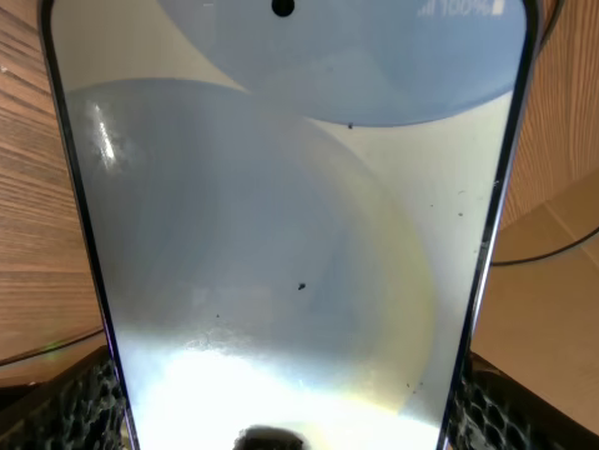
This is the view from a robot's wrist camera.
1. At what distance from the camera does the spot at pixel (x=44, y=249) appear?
25.7 cm
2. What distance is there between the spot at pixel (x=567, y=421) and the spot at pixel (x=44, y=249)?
28.4 cm
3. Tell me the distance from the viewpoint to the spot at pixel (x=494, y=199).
7.0 cm
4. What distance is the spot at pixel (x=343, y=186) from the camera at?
7.2 cm
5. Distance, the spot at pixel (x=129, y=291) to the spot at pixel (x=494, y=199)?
7.2 cm
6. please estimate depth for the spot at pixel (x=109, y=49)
6.6 cm
